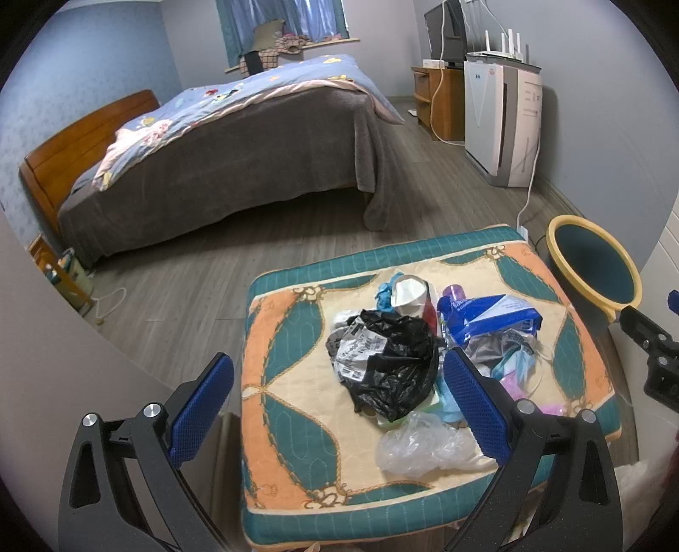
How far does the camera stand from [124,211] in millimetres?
877

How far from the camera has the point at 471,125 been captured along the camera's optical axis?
1014mm

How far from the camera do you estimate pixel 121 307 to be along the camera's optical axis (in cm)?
84.2

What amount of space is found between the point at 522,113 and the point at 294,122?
0.893 m

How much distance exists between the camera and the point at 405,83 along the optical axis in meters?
2.380

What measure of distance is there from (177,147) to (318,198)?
2.052 ft

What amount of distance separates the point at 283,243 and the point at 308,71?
616 mm

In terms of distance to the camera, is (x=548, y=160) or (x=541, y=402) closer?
(x=541, y=402)

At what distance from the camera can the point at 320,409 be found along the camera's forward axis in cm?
28.7

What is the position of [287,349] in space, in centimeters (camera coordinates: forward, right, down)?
(35.2, -7.3, 9.7)

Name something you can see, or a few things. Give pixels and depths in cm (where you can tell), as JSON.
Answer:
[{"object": "bed", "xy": [221, 149], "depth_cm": 73.5}, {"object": "patterned cushion", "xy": [289, 425], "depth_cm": 27.6}, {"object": "clear plastic bag", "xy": [420, 446]}, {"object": "black plastic bag", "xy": [395, 361], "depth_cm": 25.7}, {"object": "blue wrapper", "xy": [488, 316], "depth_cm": 26.3}]

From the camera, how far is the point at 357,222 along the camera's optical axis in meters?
0.913

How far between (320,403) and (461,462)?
18.2 cm

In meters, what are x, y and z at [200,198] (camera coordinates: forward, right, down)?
(0.854, -0.525, -0.310)

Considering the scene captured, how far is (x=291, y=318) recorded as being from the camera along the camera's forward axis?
0.387 metres

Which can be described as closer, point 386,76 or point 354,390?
point 354,390

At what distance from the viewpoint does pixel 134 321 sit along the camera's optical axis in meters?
0.769

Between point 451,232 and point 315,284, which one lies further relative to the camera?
point 451,232
